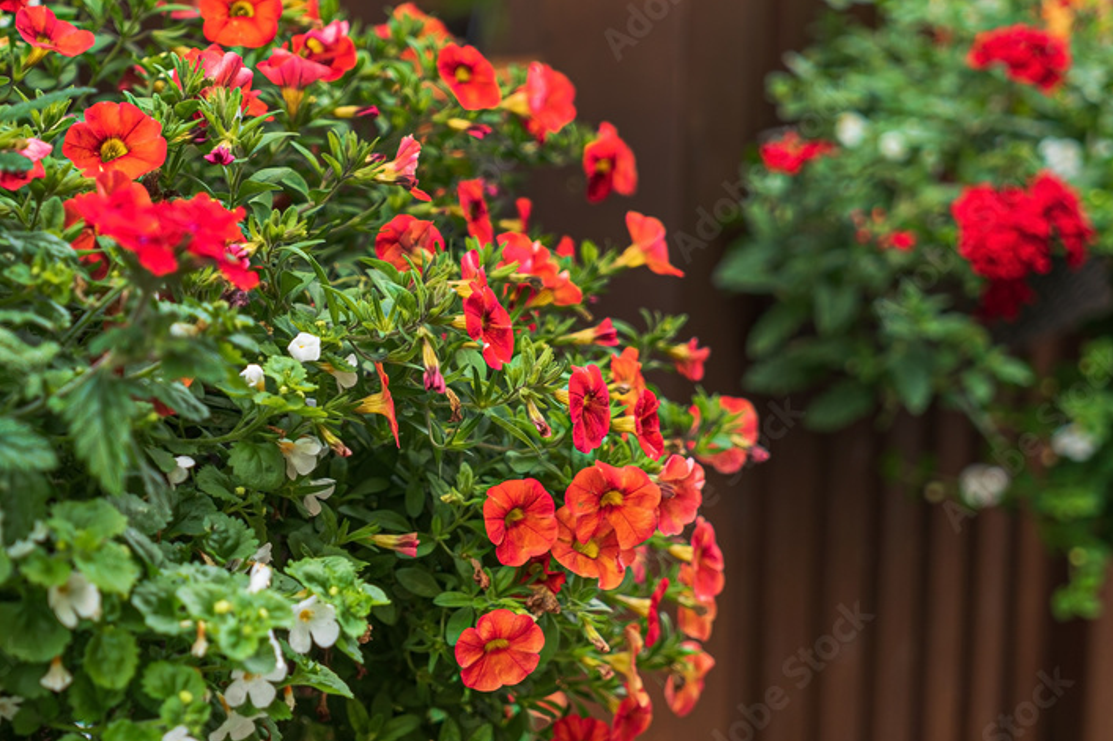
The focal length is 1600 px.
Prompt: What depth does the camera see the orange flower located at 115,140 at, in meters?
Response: The orange flower located at 115,140 sits about 0.459 meters away.

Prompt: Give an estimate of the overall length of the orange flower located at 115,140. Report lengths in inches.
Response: 1.1 inches or so.

